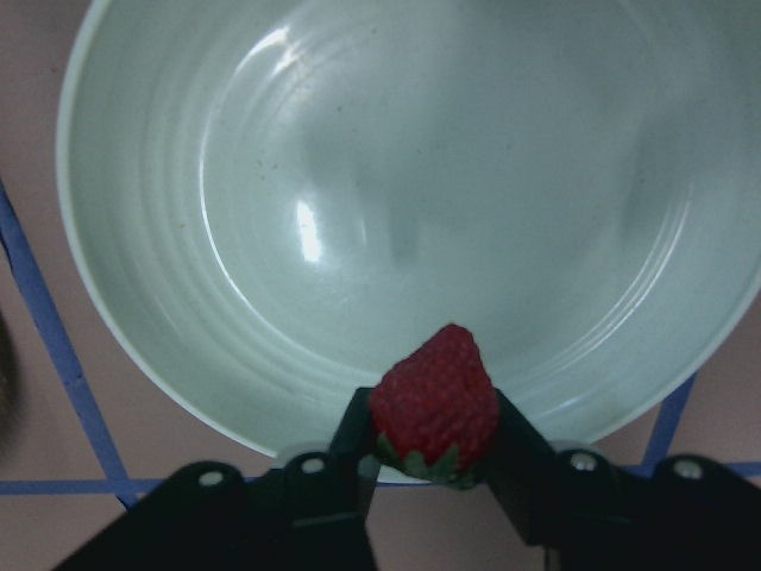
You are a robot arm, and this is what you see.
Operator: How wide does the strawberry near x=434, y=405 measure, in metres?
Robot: 0.029m.
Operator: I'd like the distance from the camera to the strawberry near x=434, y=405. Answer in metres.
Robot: 0.126m.
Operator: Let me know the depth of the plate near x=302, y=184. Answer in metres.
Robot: 0.163m.
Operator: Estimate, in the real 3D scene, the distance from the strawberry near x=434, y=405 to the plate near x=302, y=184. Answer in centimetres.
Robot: 7.7cm.
